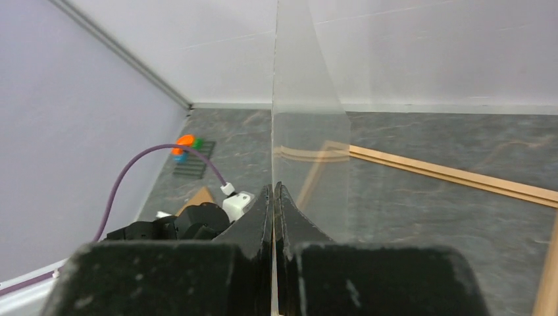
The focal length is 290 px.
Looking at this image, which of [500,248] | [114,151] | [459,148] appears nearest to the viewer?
[500,248]

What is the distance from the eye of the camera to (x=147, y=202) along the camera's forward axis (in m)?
0.93

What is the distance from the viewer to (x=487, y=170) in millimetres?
498

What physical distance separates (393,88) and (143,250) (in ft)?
2.18

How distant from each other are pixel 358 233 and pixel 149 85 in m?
0.83

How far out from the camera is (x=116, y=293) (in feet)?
0.10

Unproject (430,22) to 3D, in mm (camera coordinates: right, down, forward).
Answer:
(245, -220, 454)

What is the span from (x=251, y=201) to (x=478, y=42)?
46.3cm

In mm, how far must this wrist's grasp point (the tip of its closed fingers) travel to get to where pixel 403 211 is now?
461

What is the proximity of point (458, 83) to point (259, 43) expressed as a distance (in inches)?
16.56

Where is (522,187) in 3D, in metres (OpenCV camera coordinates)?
(0.401, 0.047, 0.461)

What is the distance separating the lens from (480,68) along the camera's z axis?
1.620ft

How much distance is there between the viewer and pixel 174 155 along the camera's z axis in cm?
96.3

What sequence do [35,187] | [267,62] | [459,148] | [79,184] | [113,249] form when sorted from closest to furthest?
1. [113,249]
2. [459,148]
3. [267,62]
4. [35,187]
5. [79,184]

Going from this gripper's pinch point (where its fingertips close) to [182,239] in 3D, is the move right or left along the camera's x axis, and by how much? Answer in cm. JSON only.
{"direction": "left", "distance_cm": 13.7}

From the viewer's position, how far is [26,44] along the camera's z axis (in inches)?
27.97

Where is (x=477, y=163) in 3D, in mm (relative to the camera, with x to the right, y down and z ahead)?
(361, 8, 510)

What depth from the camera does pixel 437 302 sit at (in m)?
0.03

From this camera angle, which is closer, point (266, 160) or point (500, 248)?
point (500, 248)

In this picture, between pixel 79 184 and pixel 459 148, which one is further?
pixel 79 184

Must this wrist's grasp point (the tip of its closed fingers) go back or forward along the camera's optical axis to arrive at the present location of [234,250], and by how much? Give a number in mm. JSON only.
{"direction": "back", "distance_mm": 112}

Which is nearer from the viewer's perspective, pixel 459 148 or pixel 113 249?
pixel 113 249

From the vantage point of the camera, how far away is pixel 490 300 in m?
0.42

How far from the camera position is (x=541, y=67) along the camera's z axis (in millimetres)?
454

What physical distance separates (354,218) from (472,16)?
39.1cm

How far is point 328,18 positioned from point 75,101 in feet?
2.42

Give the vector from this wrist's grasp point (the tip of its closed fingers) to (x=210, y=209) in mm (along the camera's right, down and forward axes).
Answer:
(-101, 61, 291)
